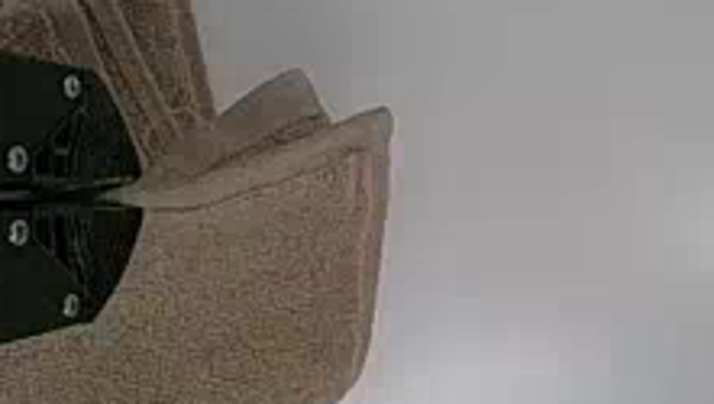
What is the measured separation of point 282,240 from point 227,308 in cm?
3.0

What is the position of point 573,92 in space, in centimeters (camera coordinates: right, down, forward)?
(12.0, -6.1, 38.3)

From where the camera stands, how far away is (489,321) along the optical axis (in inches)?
14.80

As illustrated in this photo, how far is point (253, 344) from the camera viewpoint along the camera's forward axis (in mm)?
254

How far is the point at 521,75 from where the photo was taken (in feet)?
1.190

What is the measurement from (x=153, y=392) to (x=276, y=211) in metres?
0.074

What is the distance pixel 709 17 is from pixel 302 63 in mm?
284

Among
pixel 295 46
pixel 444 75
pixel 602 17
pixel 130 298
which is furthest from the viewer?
pixel 602 17

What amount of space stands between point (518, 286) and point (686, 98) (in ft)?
0.557

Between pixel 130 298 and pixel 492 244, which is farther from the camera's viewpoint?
pixel 492 244

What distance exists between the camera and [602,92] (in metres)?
0.395

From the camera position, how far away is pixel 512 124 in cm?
36.4

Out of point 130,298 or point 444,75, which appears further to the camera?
point 444,75

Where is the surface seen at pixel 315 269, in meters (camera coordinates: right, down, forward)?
(-0.015, 0.024, 0.255)

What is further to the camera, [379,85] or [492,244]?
[492,244]

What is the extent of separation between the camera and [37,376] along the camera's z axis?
222 mm

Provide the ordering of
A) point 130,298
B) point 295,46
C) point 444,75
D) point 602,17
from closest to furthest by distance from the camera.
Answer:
point 130,298 < point 295,46 < point 444,75 < point 602,17

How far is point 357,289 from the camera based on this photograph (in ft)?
0.883

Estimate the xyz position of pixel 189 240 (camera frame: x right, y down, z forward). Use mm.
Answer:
(-53, 12, 224)

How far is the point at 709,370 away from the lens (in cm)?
48.7

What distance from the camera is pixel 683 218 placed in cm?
44.7

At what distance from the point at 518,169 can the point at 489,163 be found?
2.1 centimetres

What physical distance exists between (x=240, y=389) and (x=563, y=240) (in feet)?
0.708
